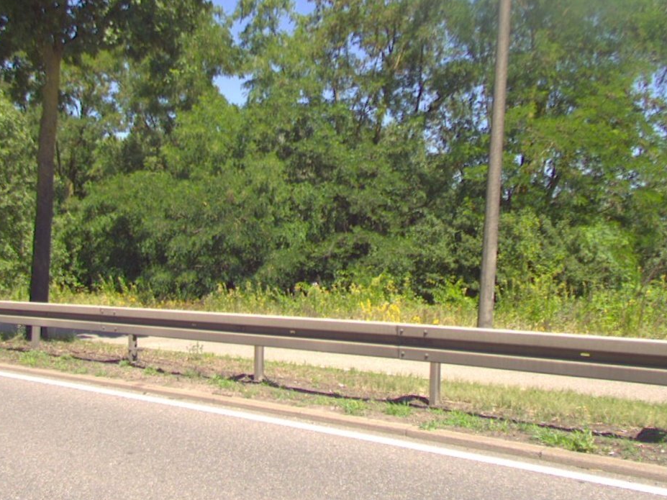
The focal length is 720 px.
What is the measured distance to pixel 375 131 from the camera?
79.7 feet

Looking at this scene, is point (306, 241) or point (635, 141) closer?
point (635, 141)

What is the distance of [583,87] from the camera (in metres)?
19.9

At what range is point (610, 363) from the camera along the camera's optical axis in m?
5.39

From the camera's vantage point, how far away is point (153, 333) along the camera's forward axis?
7.87 m

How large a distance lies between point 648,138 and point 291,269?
32.9 ft

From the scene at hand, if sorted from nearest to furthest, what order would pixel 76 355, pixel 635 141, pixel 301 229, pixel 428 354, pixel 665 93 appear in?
pixel 428 354
pixel 76 355
pixel 635 141
pixel 301 229
pixel 665 93

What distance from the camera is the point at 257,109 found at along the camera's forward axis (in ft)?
80.8

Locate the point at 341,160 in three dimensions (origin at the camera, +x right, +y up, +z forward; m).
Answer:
(0.18, 2.57, 21.32)

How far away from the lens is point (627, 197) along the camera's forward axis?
2229 centimetres

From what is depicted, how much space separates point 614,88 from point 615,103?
3.05 ft

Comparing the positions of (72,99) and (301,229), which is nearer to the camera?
(72,99)

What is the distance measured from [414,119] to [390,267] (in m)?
4.48

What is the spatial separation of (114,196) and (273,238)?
7548 mm

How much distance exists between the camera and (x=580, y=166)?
1832 centimetres

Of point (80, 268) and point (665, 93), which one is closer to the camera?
point (665, 93)

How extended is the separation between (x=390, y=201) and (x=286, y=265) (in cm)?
359

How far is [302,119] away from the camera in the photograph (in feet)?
70.5

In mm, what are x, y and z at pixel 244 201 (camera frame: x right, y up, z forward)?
(-2538, 1336, 19995)

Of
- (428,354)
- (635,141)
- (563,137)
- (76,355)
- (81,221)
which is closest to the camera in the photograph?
(428,354)

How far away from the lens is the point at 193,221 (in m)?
21.6

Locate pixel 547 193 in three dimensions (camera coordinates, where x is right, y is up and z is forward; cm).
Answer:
(574, 150, 2060)

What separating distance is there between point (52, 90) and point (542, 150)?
11.9 m
